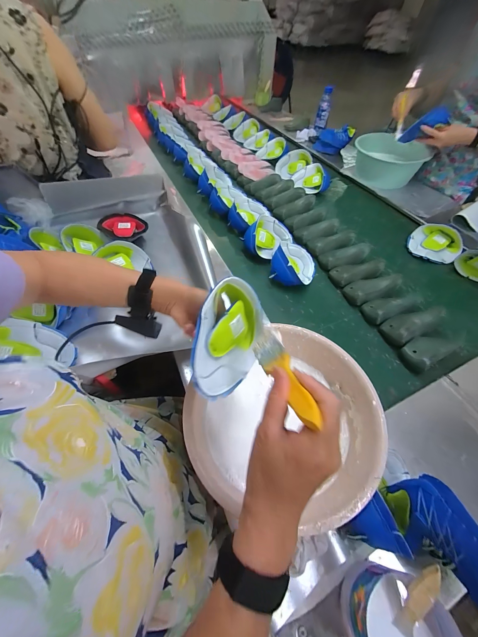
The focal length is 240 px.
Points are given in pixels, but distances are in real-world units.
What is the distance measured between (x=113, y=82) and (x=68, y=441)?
6.774 feet

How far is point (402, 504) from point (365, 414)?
142mm

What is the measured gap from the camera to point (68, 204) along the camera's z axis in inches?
32.05

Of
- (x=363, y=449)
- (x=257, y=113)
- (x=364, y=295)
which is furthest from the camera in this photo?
(x=257, y=113)

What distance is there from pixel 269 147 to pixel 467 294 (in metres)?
1.143

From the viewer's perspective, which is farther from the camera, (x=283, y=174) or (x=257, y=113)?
(x=257, y=113)

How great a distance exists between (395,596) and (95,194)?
3.782ft

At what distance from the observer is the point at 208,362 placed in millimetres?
341

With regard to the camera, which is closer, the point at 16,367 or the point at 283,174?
the point at 16,367

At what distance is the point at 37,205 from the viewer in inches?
30.62

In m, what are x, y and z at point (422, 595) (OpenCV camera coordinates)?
(0.213, 0.320, 0.283)

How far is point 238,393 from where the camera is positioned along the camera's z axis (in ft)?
1.607

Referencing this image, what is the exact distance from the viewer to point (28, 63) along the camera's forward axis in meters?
0.636

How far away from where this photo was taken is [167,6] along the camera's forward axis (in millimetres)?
1322

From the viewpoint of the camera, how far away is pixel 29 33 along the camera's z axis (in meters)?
0.628

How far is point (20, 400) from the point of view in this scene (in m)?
0.181

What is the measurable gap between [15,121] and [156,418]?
911 mm

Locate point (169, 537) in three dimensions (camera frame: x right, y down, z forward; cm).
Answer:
(-7.2, 22.7, 25.4)

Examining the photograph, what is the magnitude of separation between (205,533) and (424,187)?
147.5 centimetres

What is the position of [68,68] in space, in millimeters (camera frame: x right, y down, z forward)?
(-484, -711, 694)

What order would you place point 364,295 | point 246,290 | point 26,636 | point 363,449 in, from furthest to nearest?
point 364,295, point 363,449, point 246,290, point 26,636

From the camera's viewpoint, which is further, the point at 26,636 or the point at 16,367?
the point at 16,367

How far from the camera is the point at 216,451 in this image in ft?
1.360
